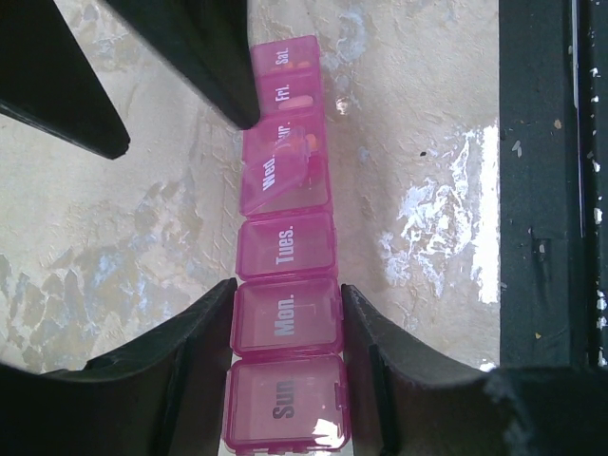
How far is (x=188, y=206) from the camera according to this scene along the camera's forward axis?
0.23 m

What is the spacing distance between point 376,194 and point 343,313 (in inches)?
3.64

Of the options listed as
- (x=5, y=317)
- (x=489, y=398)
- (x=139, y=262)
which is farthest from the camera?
(x=5, y=317)

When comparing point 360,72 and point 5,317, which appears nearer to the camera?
point 360,72

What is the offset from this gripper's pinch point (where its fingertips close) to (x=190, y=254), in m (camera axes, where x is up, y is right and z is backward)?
(0.010, -0.066, -0.080)

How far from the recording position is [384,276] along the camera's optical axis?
199 mm

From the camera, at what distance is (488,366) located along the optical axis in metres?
0.18

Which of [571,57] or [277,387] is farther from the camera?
[571,57]

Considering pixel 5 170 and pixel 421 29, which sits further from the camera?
pixel 5 170

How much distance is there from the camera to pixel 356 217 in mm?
206

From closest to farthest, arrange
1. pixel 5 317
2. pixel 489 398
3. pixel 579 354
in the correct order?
pixel 489 398, pixel 579 354, pixel 5 317

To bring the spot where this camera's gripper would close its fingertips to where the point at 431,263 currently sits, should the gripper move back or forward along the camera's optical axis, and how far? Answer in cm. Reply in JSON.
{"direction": "forward", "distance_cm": 4.5}

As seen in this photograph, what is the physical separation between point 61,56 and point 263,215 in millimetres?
93

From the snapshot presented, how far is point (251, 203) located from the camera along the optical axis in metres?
0.15

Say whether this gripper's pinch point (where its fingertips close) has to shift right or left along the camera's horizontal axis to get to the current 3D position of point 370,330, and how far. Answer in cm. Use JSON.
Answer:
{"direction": "right", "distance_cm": 2.4}

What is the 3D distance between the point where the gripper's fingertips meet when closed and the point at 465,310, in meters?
0.10

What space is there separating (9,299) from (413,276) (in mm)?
278

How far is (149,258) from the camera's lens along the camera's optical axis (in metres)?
0.23

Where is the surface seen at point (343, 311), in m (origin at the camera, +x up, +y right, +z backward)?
(-0.028, 0.012, -0.131)

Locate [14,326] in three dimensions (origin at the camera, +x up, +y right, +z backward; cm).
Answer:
(-6.7, -20.7, -25.7)

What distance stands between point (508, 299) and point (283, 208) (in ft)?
0.40

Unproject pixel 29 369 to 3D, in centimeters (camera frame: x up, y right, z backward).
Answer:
(-9.4, -19.1, -25.0)

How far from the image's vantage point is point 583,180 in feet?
0.59

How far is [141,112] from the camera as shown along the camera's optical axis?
24.9 centimetres

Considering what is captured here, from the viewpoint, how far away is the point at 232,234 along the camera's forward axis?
0.22 meters
